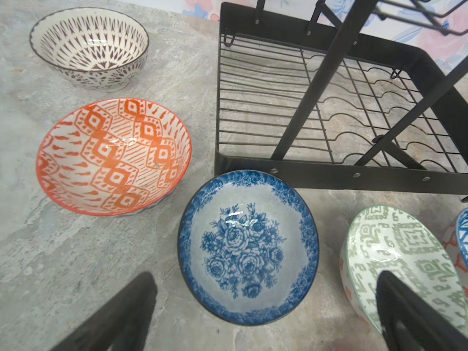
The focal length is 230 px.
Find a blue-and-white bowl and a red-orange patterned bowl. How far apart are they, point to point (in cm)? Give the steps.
Blue-and-white bowl: at (247, 229), depth ≈ 24.1 cm
Red-orange patterned bowl: at (113, 154), depth ≈ 24.3 cm
Gap in the image plane ≈ 16.1 cm
Depth gap = 24.3 − 24.1 = 0.2 cm
Straight-line distance = √(gap in the image plane² + depth gap²) = √(16.1² + 0.2²) = 16.1 cm
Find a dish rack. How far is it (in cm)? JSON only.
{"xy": [304, 109], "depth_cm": 17.2}
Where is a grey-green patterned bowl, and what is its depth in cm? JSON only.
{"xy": [390, 242], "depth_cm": 26.1}
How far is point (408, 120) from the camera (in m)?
0.20
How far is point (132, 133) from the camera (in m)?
0.25
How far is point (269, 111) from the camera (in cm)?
35.5
